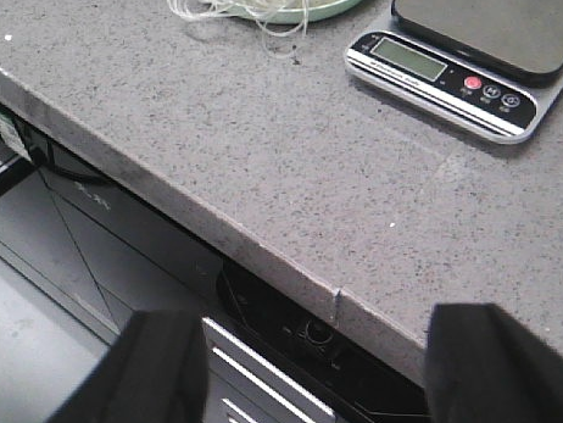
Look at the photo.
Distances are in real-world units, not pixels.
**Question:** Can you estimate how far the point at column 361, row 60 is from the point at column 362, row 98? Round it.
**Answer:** 3 cm

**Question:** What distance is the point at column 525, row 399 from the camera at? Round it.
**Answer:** 9 cm

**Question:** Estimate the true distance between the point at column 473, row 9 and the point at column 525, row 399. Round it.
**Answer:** 42 cm

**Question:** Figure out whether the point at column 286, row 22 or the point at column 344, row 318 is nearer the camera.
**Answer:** the point at column 344, row 318

